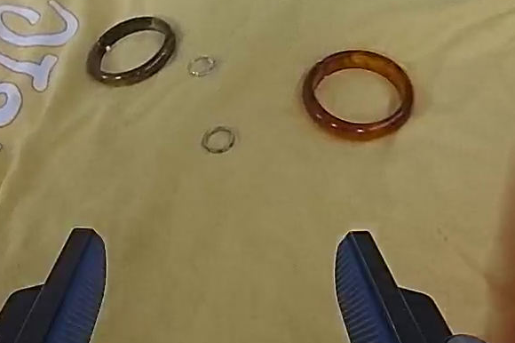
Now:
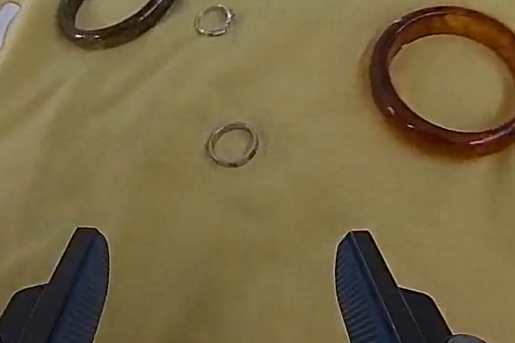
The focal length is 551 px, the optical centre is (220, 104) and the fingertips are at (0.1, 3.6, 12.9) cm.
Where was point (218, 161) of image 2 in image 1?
[210, 149]
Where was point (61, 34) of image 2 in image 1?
[92, 76]
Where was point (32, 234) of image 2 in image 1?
[91, 199]
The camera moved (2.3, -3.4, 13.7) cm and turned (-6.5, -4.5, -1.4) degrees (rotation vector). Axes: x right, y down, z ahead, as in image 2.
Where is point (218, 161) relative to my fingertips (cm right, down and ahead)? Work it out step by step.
Match in image 1: (210, 149)
Lens distortion: small
With the camera's turn undone = (210, 149) rotated by (6.5, 4.5, 1.4) degrees = (253, 87)
Parallax in y = 87 − 161 = -74 px
Pixels from centre = 87 − 104 = -17 px
Depth = (focal length × move down − pixels from centre × move ahead) ÷ parallax = (551 × (-3.4) − (-17) × 13.7) ÷ (-74) = (-1873.4 − (-232.9)) ÷ (-74) = -1640.5 ÷ (-74) = 22.2 cm
Right of the camera = (x − centre x) × depth ÷ focal length = (218 − 220) × 22.2 ÷ 551 = -0.1 cm
Down from the camera = (y − centre y) × depth ÷ focal length = (161 − 104) × 22.2 ÷ 551 = 2.3 cm
Offset = (right, down, depth) − fingertips = (-0.1, 2.3, 22.2) − (0.1, 3.6, 12.9) = (-0.2, -1.3, 9.3) cm
Would the fingertips close on that exact spot? no
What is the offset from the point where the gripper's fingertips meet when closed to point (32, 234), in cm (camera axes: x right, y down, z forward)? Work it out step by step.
Match in image 1: (91, 199)
Lens distortion: significant, but it mostly cancels in the depth
With the camera's turn undone = (91, 199) rotated by (6.5, 4.5, 1.4) degrees = (136, 132)
Parallax in x = 136 − 32 = 104 px
Pixels from centre = 136 − 220 = -84 px
Depth = (focal length × move right − pixels from centre × move ahead) ÷ parallax = (551 × 2.3 − (-84) × 13.7) ÷ 104 = (1267.3 − (-1150.8)) ÷ 104 = 2418.1 ÷ 104 = 23.3 cm
Right of the camera ≈ -8.5 cm
Down from the camera ≈ 5.9 cm
Offset = (right, down, depth) − fingertips = (-8.5, 5.9, 23.3) − (0.1, 3.6, 12.9) = (-8.6, 2.3, 10.4) cm
Would the fingertips close on that exact spot? no
